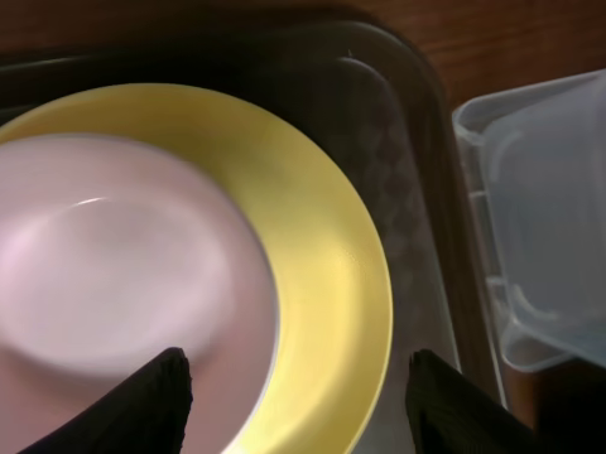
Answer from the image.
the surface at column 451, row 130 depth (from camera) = 7.9 inches
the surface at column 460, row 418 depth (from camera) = 2.6 inches
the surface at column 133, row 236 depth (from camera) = 6.6 inches
